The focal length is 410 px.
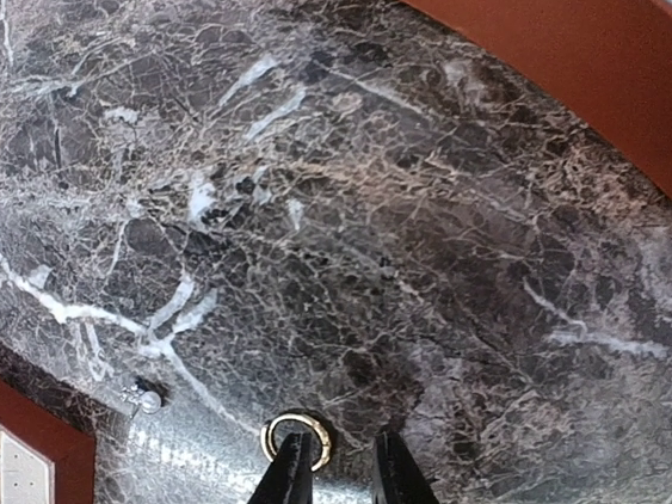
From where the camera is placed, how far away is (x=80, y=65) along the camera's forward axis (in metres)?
0.130

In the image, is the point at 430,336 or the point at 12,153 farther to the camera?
the point at 12,153

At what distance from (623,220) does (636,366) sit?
0.047 metres

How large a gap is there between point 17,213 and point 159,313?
3.18 inches

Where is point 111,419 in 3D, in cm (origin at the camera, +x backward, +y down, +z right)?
(-12.1, 5.9, -7.9)

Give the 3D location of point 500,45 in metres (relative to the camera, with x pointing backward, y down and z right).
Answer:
(-0.104, -0.061, 0.049)

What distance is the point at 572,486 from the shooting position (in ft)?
0.339

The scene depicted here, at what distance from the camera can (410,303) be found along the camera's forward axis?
113mm

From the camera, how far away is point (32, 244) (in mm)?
128

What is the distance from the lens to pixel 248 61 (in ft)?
0.399

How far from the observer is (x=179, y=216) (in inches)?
4.77

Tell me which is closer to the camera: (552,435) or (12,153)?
(552,435)

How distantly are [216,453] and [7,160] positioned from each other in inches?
5.69

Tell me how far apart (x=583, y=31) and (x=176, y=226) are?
0.414 feet

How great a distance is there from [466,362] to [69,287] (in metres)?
0.134

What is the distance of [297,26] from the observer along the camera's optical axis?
121 mm

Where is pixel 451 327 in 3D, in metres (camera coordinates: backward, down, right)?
(-0.111, 0.021, 0.032)

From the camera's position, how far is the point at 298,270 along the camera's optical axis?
0.116m

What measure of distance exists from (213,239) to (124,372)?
0.055 meters

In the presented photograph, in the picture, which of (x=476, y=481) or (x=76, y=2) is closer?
(x=476, y=481)

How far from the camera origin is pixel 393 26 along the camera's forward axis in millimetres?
117
